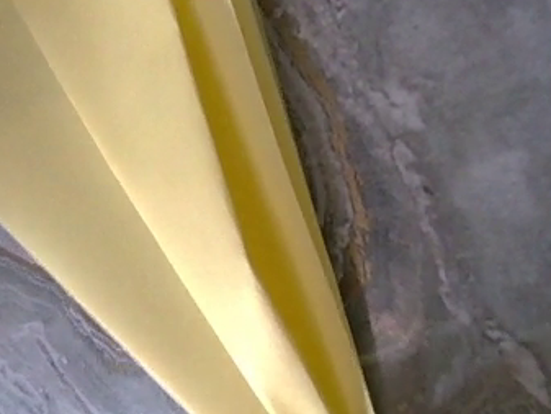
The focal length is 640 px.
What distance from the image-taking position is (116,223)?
0.354ft

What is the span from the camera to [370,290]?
0.268 feet

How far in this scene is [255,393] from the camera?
0.095 m

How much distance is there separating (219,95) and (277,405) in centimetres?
4.4

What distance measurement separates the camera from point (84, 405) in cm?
13.4

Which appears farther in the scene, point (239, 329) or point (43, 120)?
point (43, 120)

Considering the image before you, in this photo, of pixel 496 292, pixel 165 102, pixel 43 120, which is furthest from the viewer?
pixel 43 120

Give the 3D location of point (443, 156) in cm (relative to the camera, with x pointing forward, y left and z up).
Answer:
(7.2, -1.9, 0.6)

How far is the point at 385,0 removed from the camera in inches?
2.84

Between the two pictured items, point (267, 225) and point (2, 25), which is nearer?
point (267, 225)

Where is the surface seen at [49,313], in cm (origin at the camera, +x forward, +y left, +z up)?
(13.4, 4.6, -2.2)

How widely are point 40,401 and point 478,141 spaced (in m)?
0.120

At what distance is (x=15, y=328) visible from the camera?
14.4 centimetres

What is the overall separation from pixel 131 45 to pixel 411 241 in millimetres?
49

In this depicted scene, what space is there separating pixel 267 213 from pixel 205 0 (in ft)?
0.093

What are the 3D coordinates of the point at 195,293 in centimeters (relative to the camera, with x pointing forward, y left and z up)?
(9.9, 1.2, -1.3)

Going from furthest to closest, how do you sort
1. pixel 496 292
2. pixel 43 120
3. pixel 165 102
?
pixel 43 120, pixel 165 102, pixel 496 292

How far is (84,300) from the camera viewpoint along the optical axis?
0.121m

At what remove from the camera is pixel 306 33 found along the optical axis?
0.262 ft

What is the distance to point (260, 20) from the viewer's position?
83 millimetres

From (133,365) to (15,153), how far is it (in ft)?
0.146
